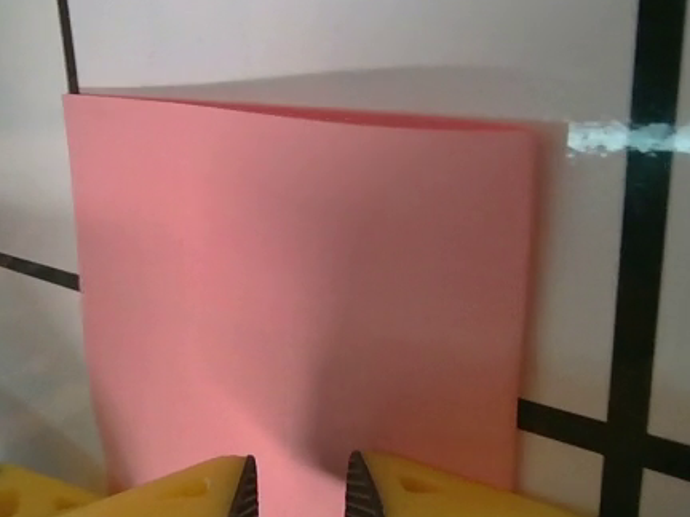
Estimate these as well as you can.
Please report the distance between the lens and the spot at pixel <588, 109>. Approximately 6.3 cm.
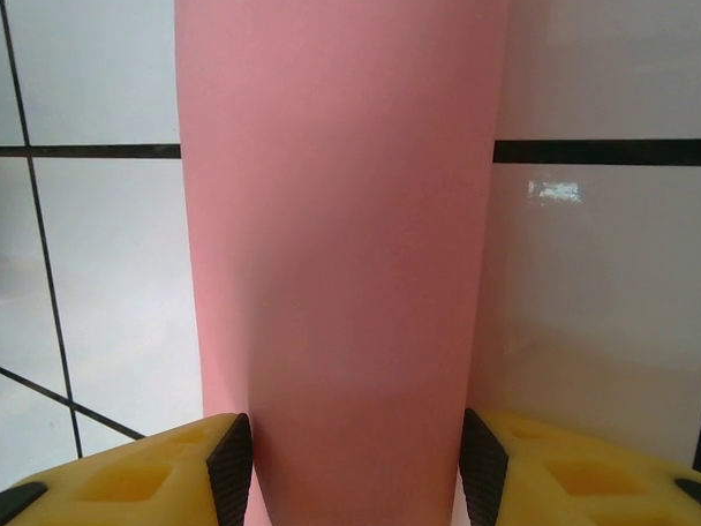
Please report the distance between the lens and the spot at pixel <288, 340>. Approximately 9.5 cm.
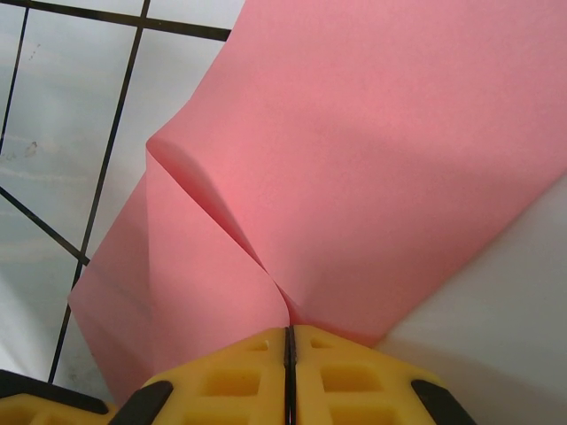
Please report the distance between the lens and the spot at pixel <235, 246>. Approximately 10.4 cm.
